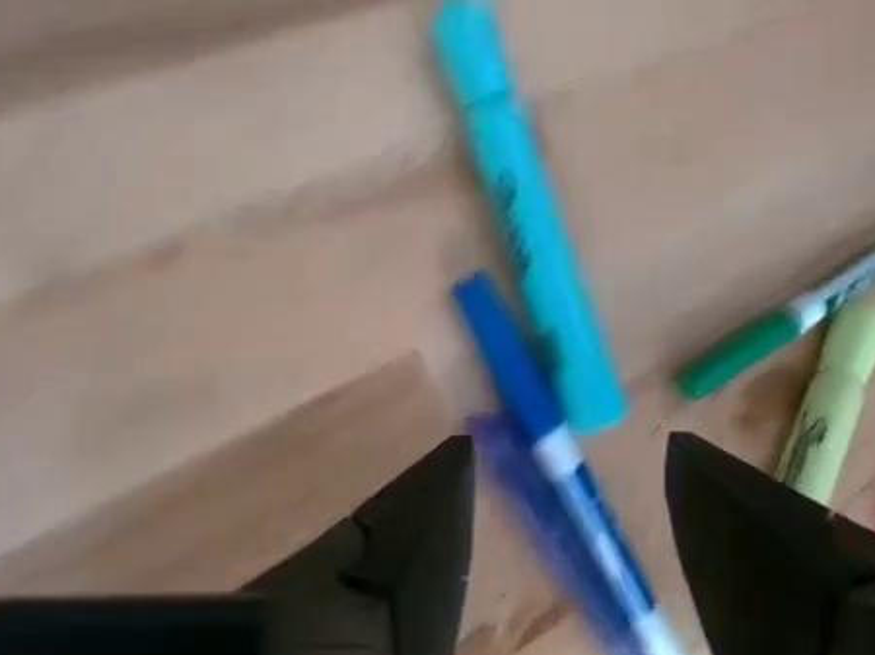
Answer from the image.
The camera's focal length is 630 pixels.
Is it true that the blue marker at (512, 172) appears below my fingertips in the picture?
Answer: No
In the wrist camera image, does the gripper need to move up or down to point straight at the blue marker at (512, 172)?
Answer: Up
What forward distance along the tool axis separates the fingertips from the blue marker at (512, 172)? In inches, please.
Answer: About 3.2 inches
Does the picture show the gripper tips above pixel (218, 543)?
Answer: Yes
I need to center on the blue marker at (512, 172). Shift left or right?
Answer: Left
